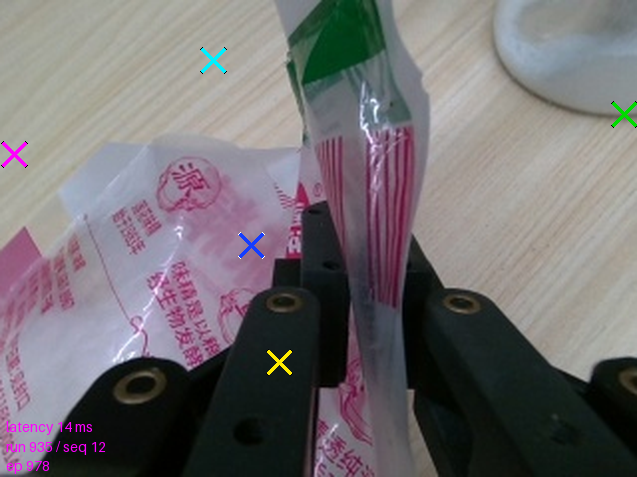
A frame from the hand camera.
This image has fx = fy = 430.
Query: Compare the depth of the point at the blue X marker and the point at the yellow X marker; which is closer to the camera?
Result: The point at the yellow X marker.
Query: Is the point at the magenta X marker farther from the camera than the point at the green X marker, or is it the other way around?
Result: The point at the magenta X marker.
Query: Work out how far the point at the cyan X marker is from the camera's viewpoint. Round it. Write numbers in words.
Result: Nineteen centimetres.
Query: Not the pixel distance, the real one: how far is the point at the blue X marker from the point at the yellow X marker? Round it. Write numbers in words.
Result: Eight centimetres.
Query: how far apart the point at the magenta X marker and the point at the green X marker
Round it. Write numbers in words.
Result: Twenty-four centimetres.
